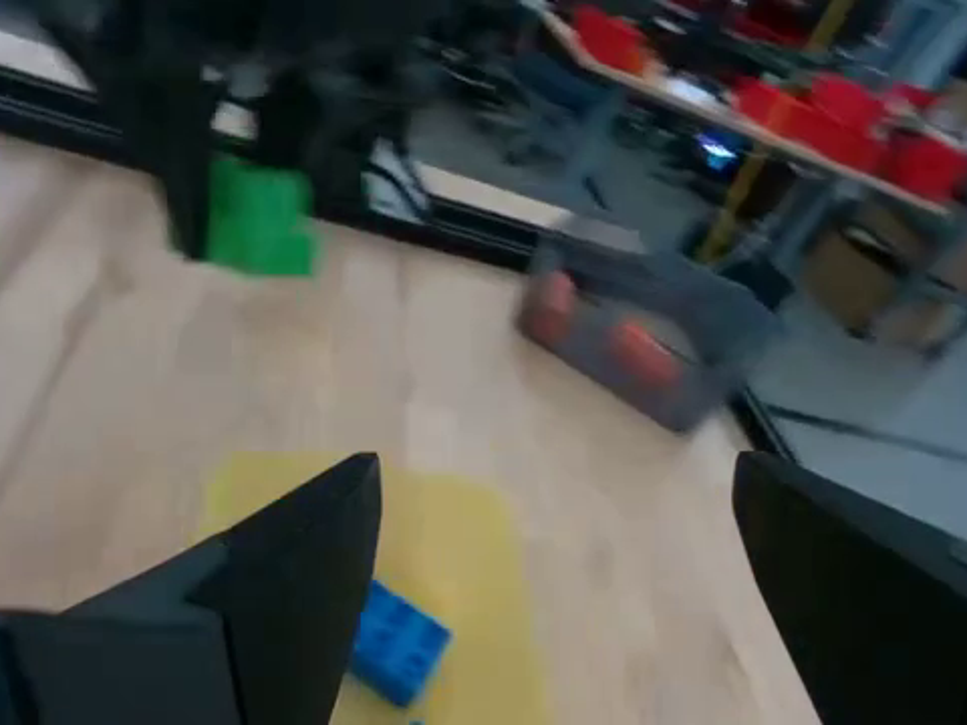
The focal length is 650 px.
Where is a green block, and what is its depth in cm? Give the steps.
Position in the image: (258, 224)
Edge pixels: (260, 275), (266, 170)
Size in the image = √((266 - 260)² + (275 - 170)²) = 105 px
Physical size ≈ 4.1 cm
Depth = focal length × physical size / size in the image = 650 × 4.1 / 105 = 25.4 cm
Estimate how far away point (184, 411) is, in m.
0.345
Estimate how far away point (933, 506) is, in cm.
229.2
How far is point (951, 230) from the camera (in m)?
2.931
